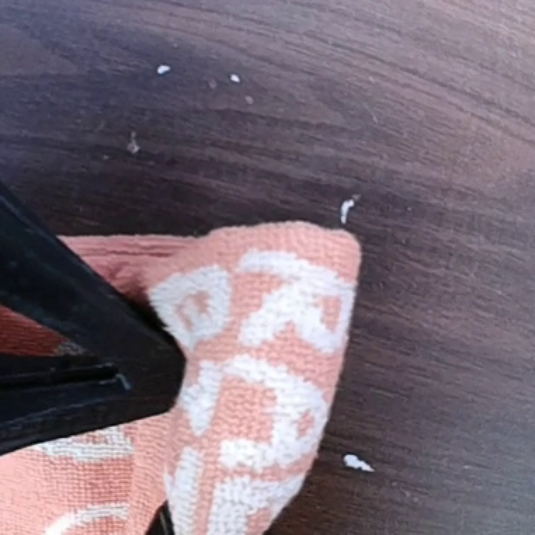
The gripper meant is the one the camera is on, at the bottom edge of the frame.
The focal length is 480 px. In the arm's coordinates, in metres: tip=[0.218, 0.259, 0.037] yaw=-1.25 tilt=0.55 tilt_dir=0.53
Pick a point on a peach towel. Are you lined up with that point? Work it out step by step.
Peach towel: pixel (40, 525)
Spot straight below the gripper: (208, 524)
Gap right in the image ≈ -0.047 m
Gap up in the image ≈ -0.011 m
Image right, in the arm's axes = (cos(yaw), sin(yaw)) = (cos(-1.25), sin(-1.25)) = (0.315, -0.949)
Image up, in the arm's axes = (-sin(yaw), cos(yaw)) = (0.949, 0.315)
Move = gap right × image right + gap up × image up = -0.047 × (0.315, -0.949) + (-0.011) × (0.949, 0.315) = (-0.025, 0.041) m
Target = tip + move = (0.218, 0.259) + (-0.025, 0.041) = (0.193, 0.300) m
Distance to move = √((-0.025)² + 0.041²) = 0.048 m
Lined up (within 0.02 m)? 0.048 ≥ 0.02, so no
